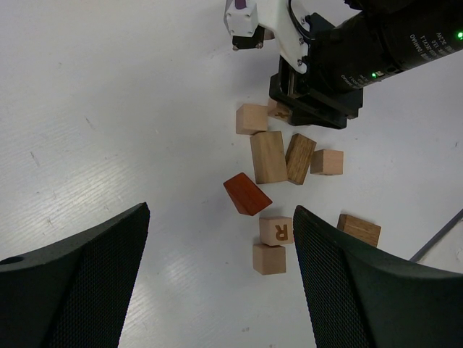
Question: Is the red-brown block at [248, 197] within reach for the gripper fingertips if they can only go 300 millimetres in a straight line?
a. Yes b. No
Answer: a

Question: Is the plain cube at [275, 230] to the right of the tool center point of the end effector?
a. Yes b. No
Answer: a

